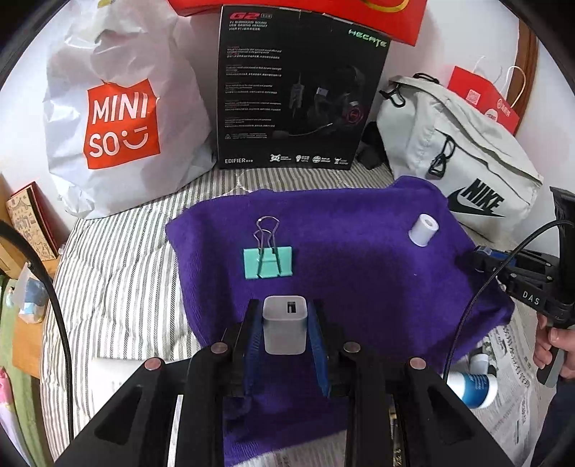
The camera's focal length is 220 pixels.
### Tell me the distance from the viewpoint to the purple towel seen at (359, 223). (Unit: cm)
25.0 centimeters

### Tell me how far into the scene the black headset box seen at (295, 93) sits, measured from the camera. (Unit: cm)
22.3 centimeters

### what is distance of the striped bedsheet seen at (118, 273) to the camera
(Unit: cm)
18.0 centimeters

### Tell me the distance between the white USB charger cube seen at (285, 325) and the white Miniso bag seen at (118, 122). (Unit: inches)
8.4 inches

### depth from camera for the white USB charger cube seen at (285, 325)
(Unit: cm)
11.2 centimeters

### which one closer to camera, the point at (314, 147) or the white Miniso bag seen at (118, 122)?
the white Miniso bag seen at (118, 122)

